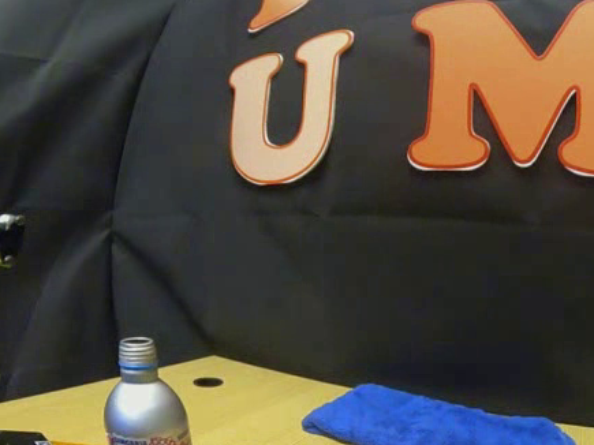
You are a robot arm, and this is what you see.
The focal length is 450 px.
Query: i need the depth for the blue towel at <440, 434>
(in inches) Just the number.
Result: 17.4
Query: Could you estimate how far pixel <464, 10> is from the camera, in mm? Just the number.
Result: 562
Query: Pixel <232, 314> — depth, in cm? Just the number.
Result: 85.6
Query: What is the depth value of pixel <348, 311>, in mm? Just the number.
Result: 675
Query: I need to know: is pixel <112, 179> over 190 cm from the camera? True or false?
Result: false
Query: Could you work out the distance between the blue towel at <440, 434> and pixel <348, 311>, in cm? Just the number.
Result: 27.8
